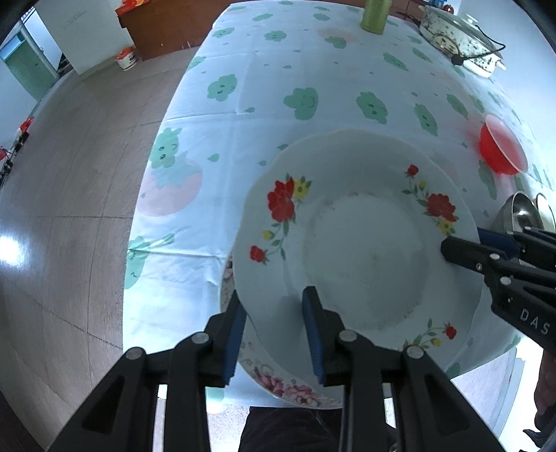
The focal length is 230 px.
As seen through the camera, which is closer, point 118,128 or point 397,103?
point 397,103

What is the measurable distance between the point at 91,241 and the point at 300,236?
5.103ft

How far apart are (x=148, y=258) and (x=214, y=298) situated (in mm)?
84

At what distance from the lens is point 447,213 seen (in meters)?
0.138

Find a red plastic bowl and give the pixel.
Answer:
[501, 144]

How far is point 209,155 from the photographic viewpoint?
0.238 meters

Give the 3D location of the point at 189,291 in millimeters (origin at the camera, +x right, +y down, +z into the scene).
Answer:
(-83, 61, 192)

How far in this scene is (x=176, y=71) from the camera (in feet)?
5.140

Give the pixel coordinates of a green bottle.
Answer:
[374,9]

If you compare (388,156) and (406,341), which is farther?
(388,156)

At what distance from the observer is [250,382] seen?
0.164m

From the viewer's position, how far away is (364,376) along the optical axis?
2.14 inches

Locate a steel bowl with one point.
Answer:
(519, 211)

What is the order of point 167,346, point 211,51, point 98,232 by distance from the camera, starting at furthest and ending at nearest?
point 98,232 → point 211,51 → point 167,346

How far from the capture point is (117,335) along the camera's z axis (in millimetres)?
912

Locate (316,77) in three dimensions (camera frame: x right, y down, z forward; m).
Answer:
(0.057, -0.221, 0.278)

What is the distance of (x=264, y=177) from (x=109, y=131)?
2044 millimetres

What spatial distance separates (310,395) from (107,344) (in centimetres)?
138.8

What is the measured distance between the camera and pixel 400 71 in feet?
0.968

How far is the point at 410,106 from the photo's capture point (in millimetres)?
262
